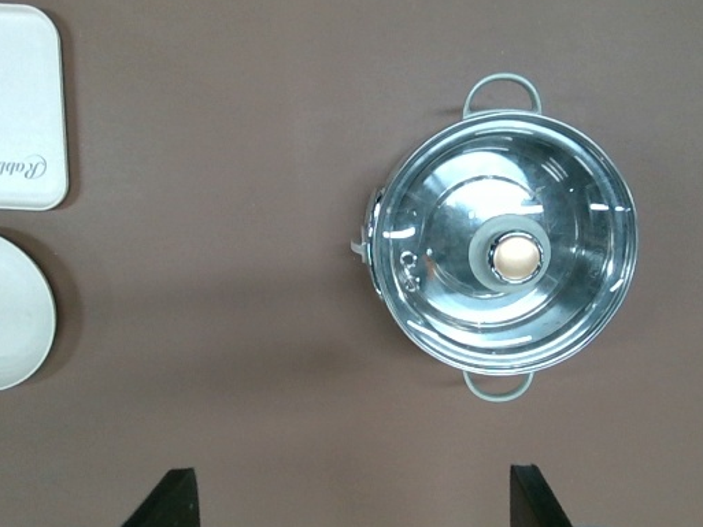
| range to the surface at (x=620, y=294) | 48.1 centimetres |
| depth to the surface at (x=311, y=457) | 66.4 centimetres |
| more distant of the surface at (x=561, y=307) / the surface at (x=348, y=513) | the surface at (x=348, y=513) |
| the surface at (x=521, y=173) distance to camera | 56.5 centimetres |
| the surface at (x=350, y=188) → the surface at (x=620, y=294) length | 30.8 centimetres |
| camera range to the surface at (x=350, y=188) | 61.2 centimetres |
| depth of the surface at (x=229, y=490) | 68.0 centimetres |
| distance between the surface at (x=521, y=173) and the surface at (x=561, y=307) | 15.0 centimetres |
